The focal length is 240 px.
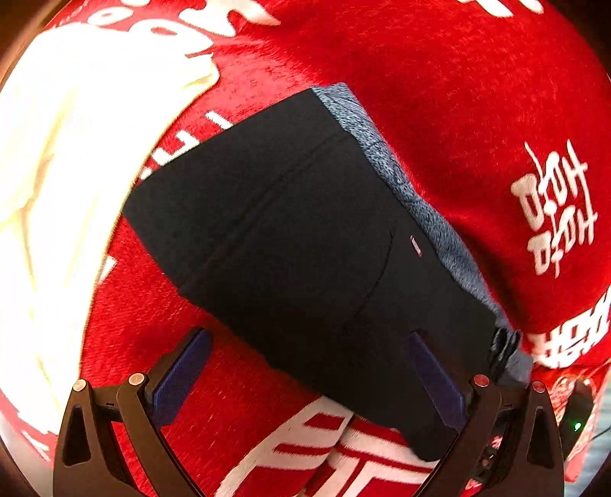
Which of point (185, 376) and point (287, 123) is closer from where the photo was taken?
point (185, 376)

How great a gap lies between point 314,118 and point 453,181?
177 mm

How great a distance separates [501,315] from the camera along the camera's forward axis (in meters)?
0.255

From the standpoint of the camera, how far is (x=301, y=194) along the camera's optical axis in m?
0.140

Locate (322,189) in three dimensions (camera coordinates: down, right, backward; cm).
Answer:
(-4.6, 1.0, -14.9)

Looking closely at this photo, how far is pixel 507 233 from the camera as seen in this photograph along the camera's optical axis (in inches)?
8.88

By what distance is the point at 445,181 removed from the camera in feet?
0.757

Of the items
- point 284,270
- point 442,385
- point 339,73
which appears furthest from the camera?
point 339,73

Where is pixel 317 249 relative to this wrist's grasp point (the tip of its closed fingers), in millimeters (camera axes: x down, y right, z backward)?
(-41, 6, -10)

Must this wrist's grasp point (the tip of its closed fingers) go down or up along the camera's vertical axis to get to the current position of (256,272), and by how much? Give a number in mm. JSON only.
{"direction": "up", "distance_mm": 28}

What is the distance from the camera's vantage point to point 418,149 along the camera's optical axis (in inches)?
8.51

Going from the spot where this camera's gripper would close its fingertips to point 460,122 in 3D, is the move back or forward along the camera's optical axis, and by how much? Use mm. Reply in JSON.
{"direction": "forward", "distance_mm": 34}

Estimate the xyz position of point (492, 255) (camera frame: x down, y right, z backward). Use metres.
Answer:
(-0.006, 0.266, -0.263)

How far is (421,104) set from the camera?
17.2 centimetres

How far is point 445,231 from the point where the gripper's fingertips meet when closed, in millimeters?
170

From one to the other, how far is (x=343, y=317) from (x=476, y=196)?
0.227 metres

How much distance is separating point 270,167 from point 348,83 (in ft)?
0.483

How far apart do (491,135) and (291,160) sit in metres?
0.202

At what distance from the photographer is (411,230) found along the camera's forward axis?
0.621ft

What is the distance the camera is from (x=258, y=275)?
0.397ft

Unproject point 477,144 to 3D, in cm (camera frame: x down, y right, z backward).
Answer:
(-11.7, 17.3, -17.2)

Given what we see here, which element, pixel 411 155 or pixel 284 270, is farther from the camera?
pixel 411 155

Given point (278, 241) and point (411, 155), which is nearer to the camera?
point (278, 241)

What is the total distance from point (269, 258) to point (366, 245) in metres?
0.071

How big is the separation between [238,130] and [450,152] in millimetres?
209

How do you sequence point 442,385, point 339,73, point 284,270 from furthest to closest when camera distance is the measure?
point 339,73 → point 284,270 → point 442,385

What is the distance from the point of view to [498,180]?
18.8 cm
